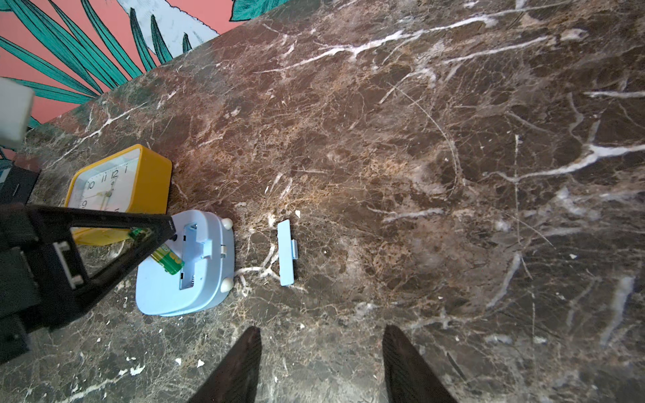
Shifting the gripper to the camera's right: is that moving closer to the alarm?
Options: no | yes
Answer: no
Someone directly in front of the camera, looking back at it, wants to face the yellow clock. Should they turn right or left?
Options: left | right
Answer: right
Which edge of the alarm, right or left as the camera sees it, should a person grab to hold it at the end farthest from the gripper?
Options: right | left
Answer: left
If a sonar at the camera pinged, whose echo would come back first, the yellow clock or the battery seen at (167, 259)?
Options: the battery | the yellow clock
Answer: the battery
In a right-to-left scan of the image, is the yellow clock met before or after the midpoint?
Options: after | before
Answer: after
